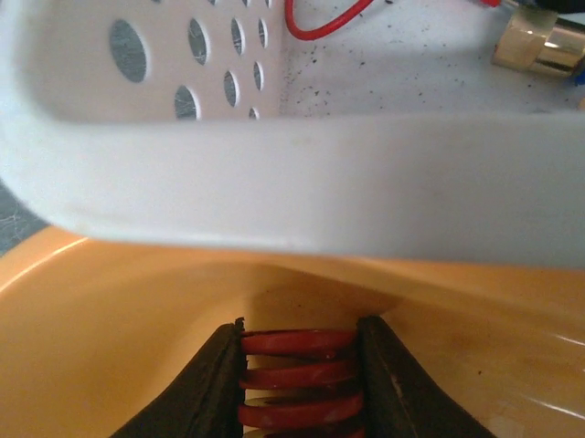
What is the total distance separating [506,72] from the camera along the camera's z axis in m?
0.106

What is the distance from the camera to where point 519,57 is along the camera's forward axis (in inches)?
3.98

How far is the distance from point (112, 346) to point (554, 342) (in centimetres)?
10.1

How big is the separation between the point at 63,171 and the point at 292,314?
0.072m

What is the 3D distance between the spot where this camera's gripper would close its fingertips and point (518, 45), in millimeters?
104

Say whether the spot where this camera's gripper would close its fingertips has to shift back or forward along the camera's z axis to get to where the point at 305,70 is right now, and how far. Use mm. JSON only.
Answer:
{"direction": "forward", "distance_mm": 24}

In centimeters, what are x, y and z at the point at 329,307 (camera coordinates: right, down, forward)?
(1.0, 2.3, 9.1)

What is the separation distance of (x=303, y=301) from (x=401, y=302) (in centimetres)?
2.5

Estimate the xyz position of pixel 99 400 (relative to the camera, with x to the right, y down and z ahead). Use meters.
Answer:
(-0.040, 0.039, 0.074)

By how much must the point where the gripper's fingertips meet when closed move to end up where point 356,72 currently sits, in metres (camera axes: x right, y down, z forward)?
(0.021, -0.081, 0.020)

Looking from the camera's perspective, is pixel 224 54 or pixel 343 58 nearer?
pixel 224 54

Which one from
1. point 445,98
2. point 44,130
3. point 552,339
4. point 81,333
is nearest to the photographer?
point 44,130

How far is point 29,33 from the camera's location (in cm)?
3.5

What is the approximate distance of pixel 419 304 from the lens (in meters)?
0.089

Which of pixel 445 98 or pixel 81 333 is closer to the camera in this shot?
pixel 81 333

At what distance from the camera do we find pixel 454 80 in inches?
4.28

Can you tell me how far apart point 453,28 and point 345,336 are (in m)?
0.101

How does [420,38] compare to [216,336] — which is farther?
[420,38]

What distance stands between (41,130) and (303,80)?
0.099m

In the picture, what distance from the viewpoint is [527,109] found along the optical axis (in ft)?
0.336

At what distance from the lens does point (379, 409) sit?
0.070 meters

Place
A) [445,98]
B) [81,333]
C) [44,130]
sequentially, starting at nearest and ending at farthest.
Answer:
[44,130], [81,333], [445,98]

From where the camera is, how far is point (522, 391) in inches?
3.31

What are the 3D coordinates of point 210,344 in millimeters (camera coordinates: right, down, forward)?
(-17, 28, 77)

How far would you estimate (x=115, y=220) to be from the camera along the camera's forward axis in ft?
0.098

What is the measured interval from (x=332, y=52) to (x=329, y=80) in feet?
0.036

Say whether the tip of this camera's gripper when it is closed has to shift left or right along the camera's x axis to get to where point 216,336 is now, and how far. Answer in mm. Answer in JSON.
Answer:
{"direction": "left", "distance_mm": 18}
